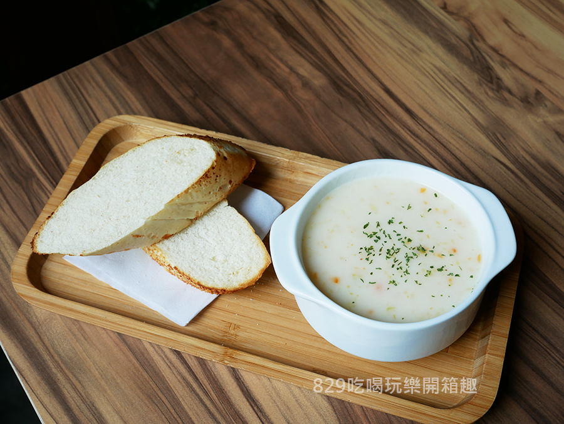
For a 70 mm opening, is the white ceramic bowl narrow enough?
no
Who is nearer to the camera, the white napkin near (162,282) or the white ceramic bowl?
The white ceramic bowl is nearer the lens.
The sliced bread near (144,195) width?
About 62 mm across.
Figure out the length of the sliced bread near (144,195).
Best guess, 159 mm.
